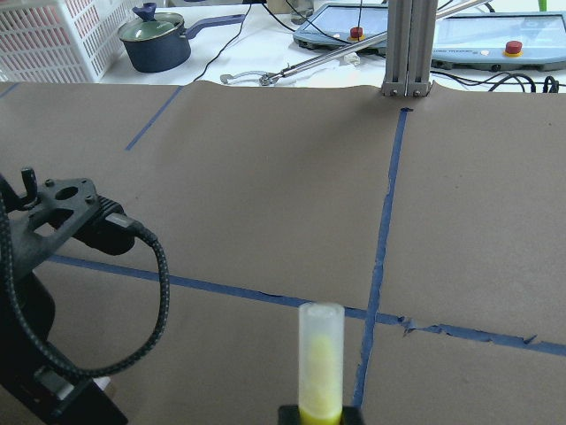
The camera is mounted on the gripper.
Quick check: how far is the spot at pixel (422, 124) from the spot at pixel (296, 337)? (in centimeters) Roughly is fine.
36 centimeters
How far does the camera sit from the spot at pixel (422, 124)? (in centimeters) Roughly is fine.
57 centimeters
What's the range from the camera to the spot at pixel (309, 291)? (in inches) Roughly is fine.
16 inches
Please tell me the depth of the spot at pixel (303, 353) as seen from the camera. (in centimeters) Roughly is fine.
16 centimeters
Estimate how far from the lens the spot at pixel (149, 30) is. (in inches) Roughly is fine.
40 inches
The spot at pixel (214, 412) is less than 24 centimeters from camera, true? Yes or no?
no
